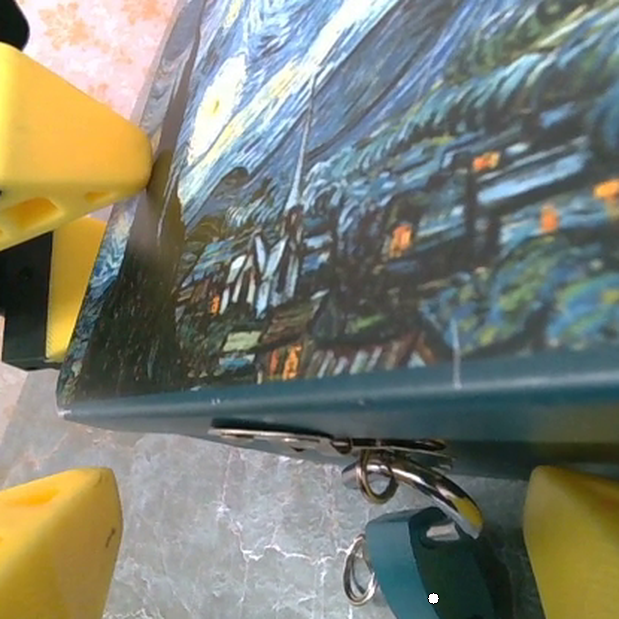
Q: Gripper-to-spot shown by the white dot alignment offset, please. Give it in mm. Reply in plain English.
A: I'd say 19 mm right and 19 mm down.
